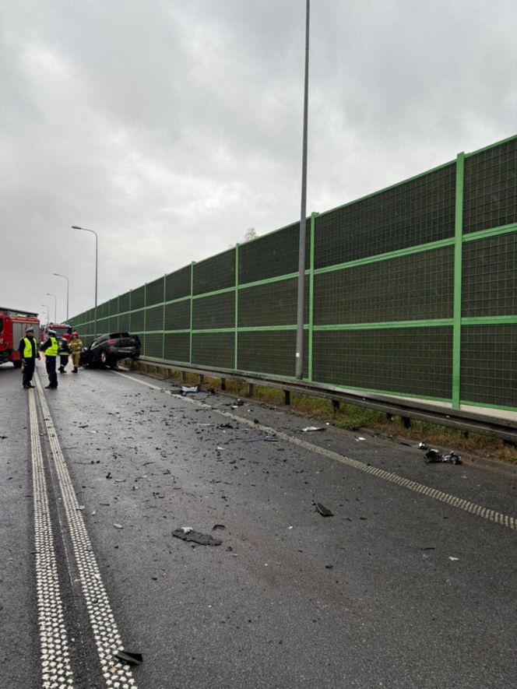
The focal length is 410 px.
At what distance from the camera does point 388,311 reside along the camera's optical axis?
8.56 meters

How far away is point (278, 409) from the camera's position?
9883mm

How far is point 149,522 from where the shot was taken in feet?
11.6

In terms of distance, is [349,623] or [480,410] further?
[480,410]

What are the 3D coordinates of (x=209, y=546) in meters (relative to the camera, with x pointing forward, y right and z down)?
(3.14, -0.37, 1.56)

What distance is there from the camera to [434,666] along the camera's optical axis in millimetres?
1963

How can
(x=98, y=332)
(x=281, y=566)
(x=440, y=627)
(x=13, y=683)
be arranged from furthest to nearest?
(x=98, y=332) > (x=281, y=566) > (x=440, y=627) > (x=13, y=683)

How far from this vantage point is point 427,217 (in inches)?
305

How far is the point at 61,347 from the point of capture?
1908cm

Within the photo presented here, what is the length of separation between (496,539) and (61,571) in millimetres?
3273

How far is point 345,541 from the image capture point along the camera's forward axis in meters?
3.24

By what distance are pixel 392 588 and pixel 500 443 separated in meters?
4.21

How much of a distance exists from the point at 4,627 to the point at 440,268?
766 cm

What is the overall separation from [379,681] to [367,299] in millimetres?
7889

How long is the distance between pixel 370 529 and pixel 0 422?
23.9 ft

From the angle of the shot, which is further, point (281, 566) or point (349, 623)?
point (281, 566)

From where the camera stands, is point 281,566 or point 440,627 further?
point 281,566

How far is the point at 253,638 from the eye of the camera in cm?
213

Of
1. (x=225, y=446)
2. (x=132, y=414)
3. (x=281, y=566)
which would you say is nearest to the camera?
(x=281, y=566)

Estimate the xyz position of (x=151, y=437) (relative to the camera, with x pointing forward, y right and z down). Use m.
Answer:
(6.80, -1.78, 1.55)

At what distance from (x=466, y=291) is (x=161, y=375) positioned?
15.1 meters

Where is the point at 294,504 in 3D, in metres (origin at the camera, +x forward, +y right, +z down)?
(3.99, 0.35, 1.56)

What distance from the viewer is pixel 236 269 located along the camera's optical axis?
14.7 m
